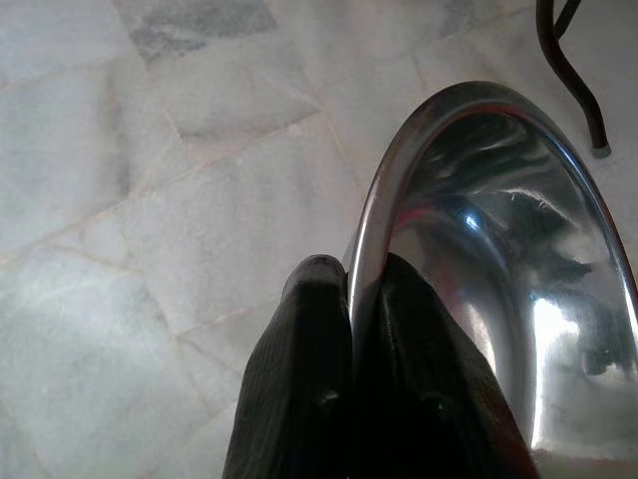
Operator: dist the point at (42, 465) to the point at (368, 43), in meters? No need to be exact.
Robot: Approximately 0.93 m.
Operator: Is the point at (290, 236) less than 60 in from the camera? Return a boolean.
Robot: True
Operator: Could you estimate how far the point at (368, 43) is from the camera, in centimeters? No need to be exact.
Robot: Approximately 79 cm.
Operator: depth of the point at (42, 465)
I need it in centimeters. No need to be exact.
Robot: Approximately 65 cm.
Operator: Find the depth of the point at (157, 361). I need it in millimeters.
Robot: Approximately 673 mm.
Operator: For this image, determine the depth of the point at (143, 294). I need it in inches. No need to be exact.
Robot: Approximately 27 in.
